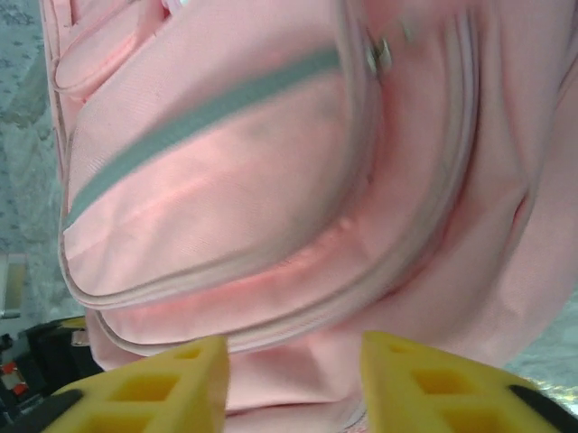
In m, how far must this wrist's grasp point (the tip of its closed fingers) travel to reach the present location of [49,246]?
0.62

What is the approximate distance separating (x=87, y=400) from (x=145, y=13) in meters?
0.28

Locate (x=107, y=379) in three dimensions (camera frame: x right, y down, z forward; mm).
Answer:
(-36, 32, 69)

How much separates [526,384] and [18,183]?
794 mm

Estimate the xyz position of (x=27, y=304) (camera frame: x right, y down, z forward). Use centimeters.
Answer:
(-51.9, 17.5, 68.8)

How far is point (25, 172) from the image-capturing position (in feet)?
2.00

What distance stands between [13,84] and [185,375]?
0.78 meters

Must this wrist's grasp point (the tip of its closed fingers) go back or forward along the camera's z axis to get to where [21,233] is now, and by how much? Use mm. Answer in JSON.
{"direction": "forward", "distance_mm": 608}

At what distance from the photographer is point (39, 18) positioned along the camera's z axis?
506 mm

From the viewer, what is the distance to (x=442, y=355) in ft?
0.24

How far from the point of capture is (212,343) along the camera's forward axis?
0.276ft

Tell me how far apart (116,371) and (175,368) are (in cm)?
1.2

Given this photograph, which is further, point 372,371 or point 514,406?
point 372,371

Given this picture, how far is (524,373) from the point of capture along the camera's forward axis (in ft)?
0.61

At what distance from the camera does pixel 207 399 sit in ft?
0.24

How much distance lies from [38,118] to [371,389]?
26.19 inches

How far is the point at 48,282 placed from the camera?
0.58 metres

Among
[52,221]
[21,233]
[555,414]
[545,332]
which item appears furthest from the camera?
[21,233]

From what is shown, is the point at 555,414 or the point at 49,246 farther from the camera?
the point at 49,246

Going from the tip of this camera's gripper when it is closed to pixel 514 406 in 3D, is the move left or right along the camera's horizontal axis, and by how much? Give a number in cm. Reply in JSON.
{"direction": "right", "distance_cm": 3.5}

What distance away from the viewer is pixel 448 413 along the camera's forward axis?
5.8 centimetres

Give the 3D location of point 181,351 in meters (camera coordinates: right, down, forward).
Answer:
(-0.025, 0.031, 0.081)

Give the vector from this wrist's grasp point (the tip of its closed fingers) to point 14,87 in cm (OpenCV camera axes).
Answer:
(-48.8, -26.2, 52.3)

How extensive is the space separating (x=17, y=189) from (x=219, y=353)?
2.454 feet

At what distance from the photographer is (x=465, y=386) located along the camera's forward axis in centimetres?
6.7

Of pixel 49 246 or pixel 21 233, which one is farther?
pixel 21 233

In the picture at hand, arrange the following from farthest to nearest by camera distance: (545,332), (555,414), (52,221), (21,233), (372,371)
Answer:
(21,233)
(52,221)
(545,332)
(372,371)
(555,414)
